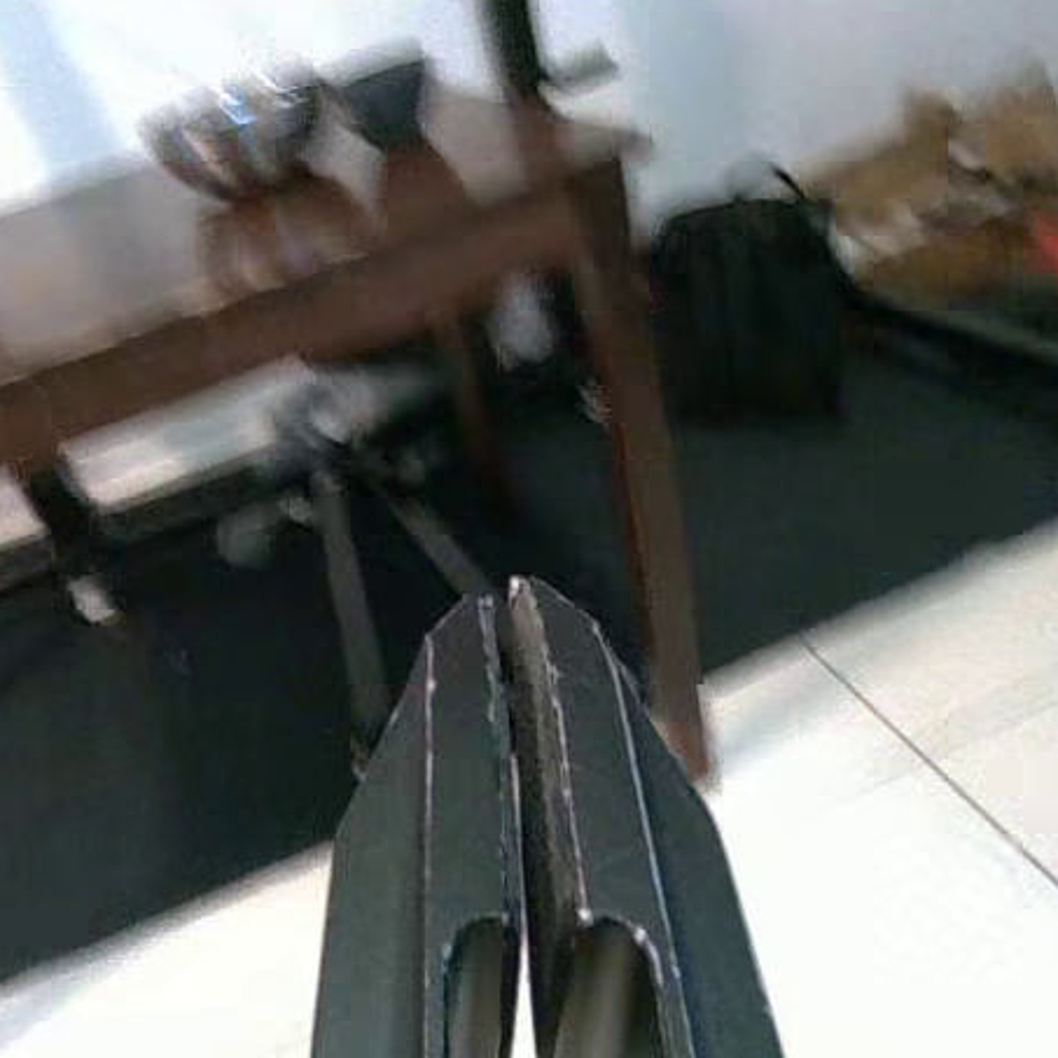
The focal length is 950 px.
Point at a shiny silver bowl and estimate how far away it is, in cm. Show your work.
Location: (230, 141)
Edges: (159, 160), (316, 121)
Size in the image = sqrt((316 - 159)^2 + (160 - 121)^2) = 162 px
True size: about 13.8 cm
Depth = focal length * true size / size in the image = 950 * 13.8 / 162 = 80.9 cm
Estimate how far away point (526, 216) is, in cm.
63.1
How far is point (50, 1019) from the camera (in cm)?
93.9
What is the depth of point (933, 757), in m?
0.916
